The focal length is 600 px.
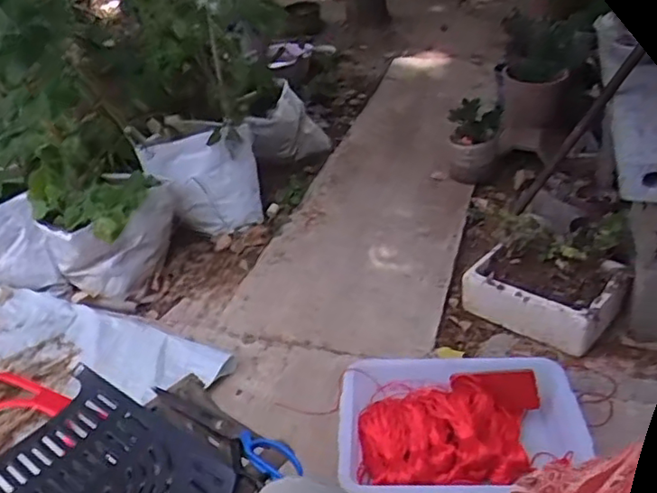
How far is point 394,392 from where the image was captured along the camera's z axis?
121.4cm

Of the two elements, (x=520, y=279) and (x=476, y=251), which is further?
(x=476, y=251)

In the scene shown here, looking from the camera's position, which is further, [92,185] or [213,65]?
[213,65]

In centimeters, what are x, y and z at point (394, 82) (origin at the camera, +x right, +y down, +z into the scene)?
(27.9, -68.8, 253.3)

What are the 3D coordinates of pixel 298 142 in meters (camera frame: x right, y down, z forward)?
(-0.106, -0.364, 2.106)

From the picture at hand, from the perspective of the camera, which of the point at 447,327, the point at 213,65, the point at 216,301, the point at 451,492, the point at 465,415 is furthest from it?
the point at 213,65

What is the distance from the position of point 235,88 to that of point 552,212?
1001mm

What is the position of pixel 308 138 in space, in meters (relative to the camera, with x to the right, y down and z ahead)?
(-0.072, -0.382, 2.135)

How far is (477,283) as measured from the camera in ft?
4.60

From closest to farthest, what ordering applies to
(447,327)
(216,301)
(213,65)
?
(447,327) → (216,301) → (213,65)

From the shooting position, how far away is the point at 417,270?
5.311ft

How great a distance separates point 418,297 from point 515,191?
1.764 ft

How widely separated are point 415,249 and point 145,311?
2.474ft

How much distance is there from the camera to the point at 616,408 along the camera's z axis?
1.18 meters

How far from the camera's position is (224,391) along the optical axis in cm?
131.7

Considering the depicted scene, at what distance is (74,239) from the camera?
1572 millimetres

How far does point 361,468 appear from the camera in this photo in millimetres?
1111

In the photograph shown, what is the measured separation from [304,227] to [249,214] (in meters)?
0.19

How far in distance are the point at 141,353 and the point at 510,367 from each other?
836 mm

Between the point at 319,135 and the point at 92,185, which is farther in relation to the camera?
the point at 319,135

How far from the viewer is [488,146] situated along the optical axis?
184.6cm

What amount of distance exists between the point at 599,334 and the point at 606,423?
0.22 meters

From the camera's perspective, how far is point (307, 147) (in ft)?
7.01
